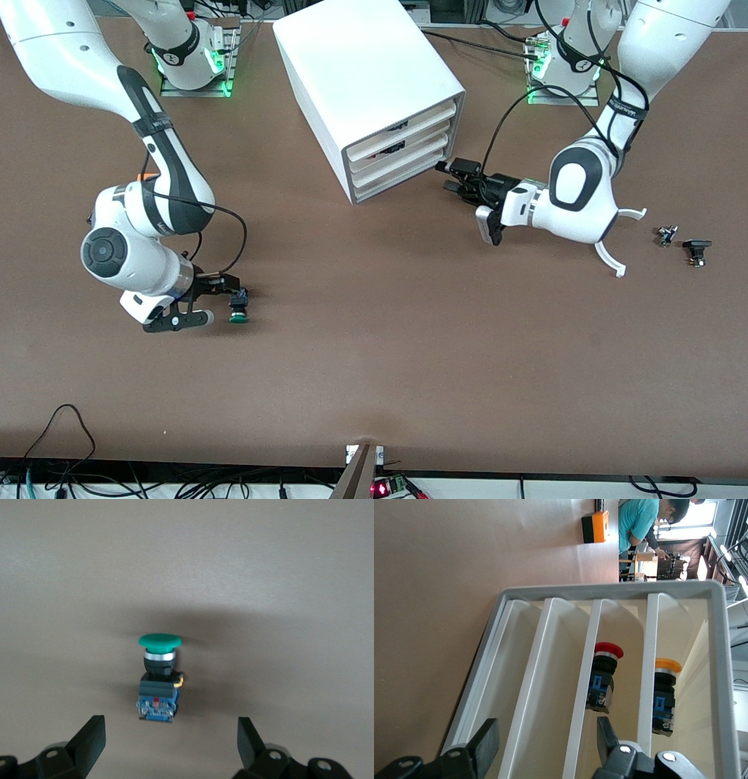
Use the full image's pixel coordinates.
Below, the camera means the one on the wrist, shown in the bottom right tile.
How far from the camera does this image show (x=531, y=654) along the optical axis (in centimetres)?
28.5

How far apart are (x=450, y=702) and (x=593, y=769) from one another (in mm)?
184

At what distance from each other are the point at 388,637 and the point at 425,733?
0.113 m

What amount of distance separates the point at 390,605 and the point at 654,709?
272mm

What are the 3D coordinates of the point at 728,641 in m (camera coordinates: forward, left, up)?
(0.219, -0.162, 0.000)

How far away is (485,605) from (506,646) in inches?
2.57

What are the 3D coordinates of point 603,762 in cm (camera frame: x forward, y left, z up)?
(12.3, -2.2, -6.6)

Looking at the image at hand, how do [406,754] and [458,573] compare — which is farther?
[458,573]

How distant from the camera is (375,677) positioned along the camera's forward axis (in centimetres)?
19.5

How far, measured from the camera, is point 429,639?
24.0 cm

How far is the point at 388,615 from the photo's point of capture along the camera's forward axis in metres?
0.201

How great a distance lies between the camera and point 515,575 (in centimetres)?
37.9

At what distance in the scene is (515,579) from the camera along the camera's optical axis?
37.8 centimetres

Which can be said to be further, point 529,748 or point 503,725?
point 503,725

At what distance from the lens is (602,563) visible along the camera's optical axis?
3.169 feet

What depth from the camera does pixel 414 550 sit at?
0.217 meters

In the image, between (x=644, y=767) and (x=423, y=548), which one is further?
(x=423, y=548)

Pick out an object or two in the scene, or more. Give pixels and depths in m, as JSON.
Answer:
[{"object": "red-capped button", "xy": [607, 674], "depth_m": 0.251}, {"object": "orange cube", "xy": [597, 526], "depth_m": 0.667}]
